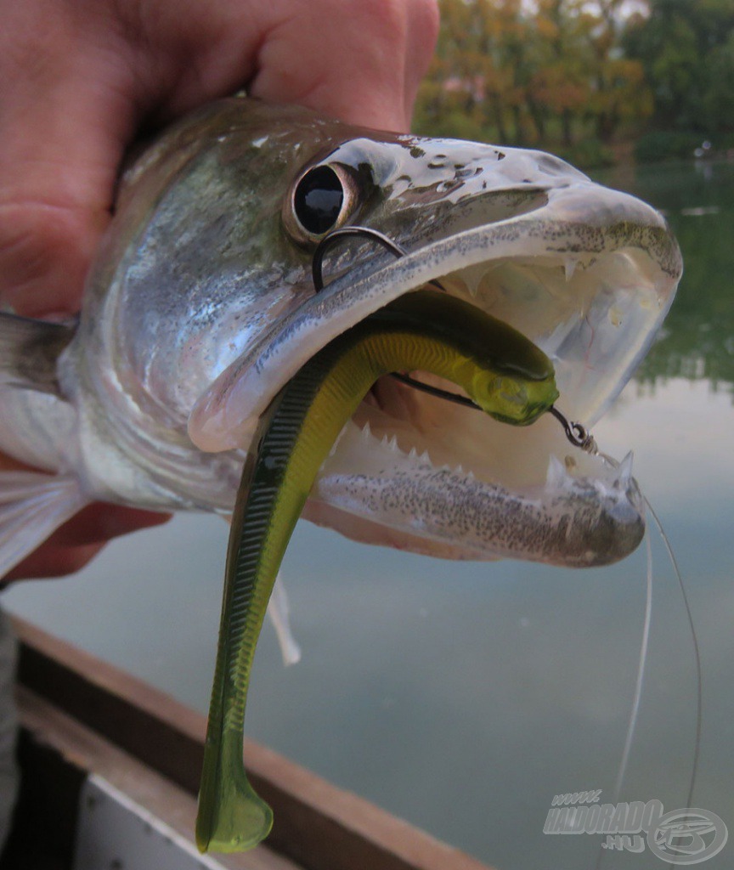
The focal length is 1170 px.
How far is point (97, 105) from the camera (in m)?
0.288
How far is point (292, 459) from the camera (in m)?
0.193
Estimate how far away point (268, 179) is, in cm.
26.0
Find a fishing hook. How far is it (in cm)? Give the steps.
Pixel: (398, 250)
Edge pixels: (322, 240), (595, 450)
Size in the image = √((595 - 322)² + (450 - 240)²) = 344 px
Actual size ≈ 6.2 cm
Distance = focal length · actual size / size in the image = 1170 · 6.2 / 344 = 21.1 cm
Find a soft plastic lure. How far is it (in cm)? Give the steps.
Pixel: (292, 481)
Edge pixels: (196, 838), (444, 294)
Size in the image = √((444 - 196)² + (838 - 294)²) = 598 px
Actual size ≈ 9.7 cm
Distance = focal length · actual size / size in the image = 1170 · 9.7 / 598 = 19.0 cm
